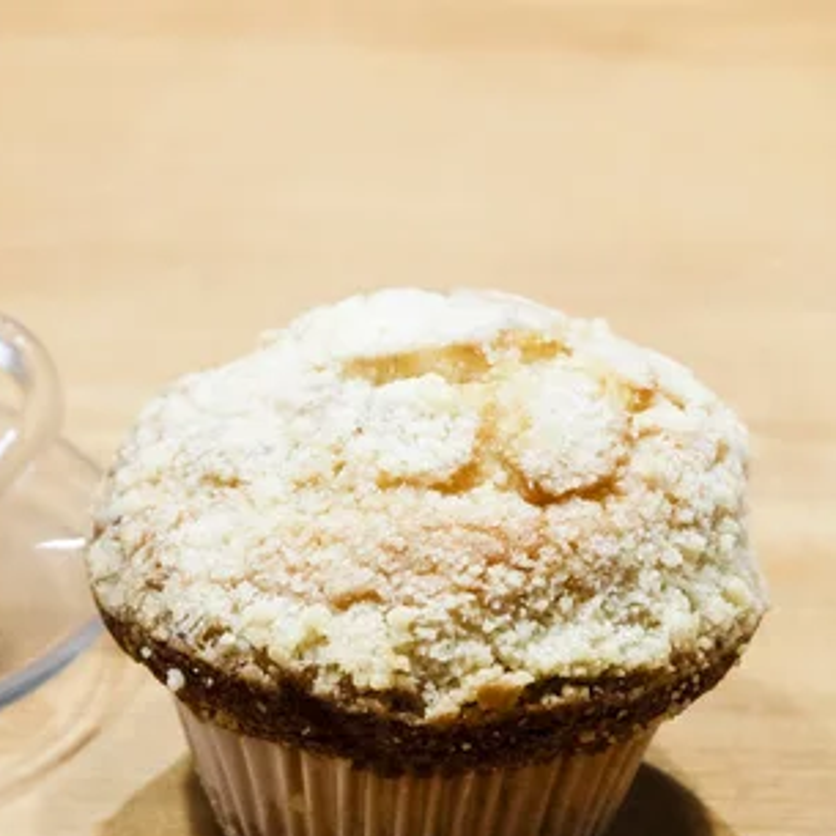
How long would a straight line from the muffin paper liner near (x=409, y=820) to the muffin near (x=428, y=587) be?
Answer: Approximately 3.7 cm.
